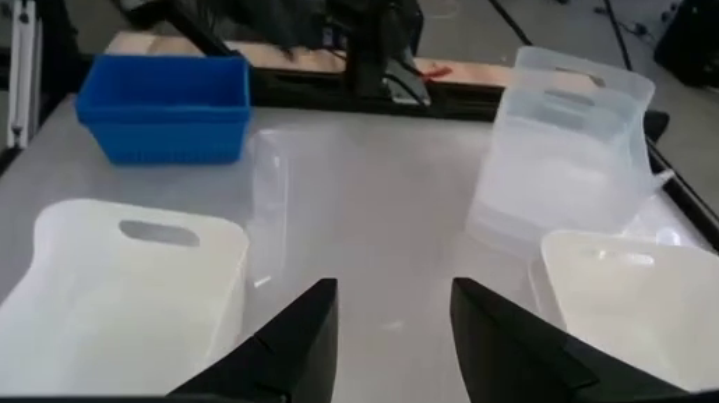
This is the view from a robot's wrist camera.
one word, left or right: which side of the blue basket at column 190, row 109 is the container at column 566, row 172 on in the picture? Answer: right
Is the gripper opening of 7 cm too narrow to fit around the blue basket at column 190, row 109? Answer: yep
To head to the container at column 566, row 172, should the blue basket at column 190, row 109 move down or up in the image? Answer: down
